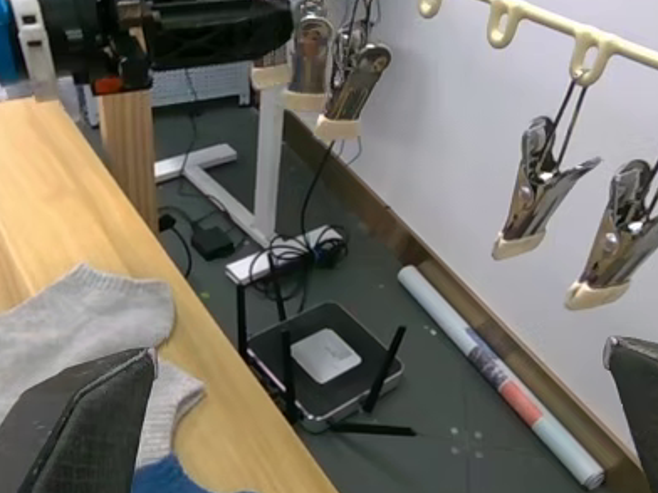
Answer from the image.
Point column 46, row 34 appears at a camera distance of 28.2 centimeters.
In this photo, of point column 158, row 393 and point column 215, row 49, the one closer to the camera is point column 215, row 49.
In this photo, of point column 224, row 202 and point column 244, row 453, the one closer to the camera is point column 244, row 453.
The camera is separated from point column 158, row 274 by 46.8 centimeters.
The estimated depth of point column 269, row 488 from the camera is 34.3 centimeters.
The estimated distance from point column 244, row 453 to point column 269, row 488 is 2.6 centimeters.
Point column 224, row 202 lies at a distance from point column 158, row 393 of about 118.5 centimeters.
